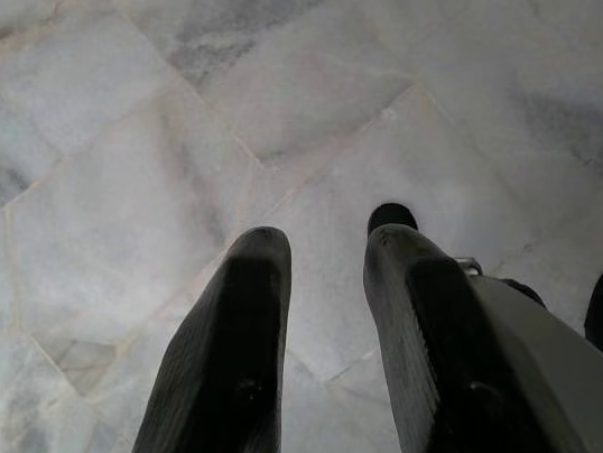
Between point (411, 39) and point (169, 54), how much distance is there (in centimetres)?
35.6

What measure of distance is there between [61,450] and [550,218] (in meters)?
0.80

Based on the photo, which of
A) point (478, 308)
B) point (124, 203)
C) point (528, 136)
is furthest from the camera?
point (124, 203)

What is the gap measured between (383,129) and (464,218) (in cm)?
16.4

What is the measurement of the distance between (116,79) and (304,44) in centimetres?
29.4

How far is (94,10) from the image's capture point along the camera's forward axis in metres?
0.69

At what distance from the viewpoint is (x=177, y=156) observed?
2.214 ft

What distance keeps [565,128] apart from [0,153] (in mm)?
840

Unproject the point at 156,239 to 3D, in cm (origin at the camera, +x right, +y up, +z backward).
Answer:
(-21.8, -2.0, -68.3)

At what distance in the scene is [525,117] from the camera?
2.007ft

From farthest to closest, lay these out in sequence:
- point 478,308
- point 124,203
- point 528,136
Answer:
point 124,203
point 528,136
point 478,308

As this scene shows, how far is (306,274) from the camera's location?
65.1 centimetres

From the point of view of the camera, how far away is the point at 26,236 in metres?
0.71

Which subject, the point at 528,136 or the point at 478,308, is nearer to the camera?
the point at 478,308

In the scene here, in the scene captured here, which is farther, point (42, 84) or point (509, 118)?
point (42, 84)

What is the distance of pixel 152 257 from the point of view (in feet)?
2.25

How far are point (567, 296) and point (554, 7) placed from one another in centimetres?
38.9

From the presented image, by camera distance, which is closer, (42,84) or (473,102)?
(473,102)

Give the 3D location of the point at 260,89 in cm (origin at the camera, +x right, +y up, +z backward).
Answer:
(-6.0, 20.0, -65.7)

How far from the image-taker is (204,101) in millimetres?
668

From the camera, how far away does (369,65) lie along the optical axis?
0.64 meters

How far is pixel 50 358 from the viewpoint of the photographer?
0.71m

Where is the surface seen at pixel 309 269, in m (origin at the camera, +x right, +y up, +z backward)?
(0.012, -0.061, -0.650)
